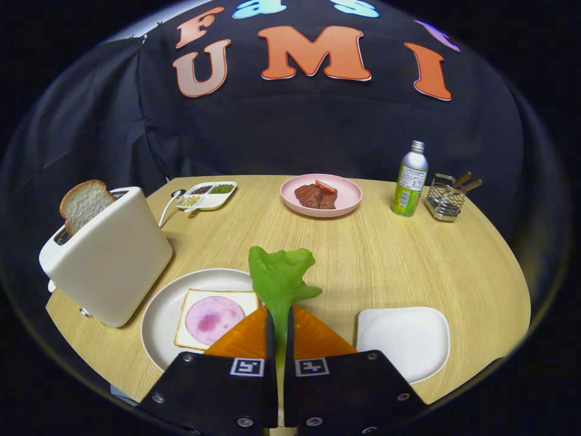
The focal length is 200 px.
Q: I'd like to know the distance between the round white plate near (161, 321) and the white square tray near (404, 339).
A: 31.2 cm
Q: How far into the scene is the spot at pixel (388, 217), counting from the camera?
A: 42.1 cm
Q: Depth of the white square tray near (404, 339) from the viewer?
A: 16.7 cm
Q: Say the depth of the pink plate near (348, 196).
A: 49.5 cm
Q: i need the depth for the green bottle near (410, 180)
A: 35.8 cm
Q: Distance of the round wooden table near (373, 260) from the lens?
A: 30.7 cm
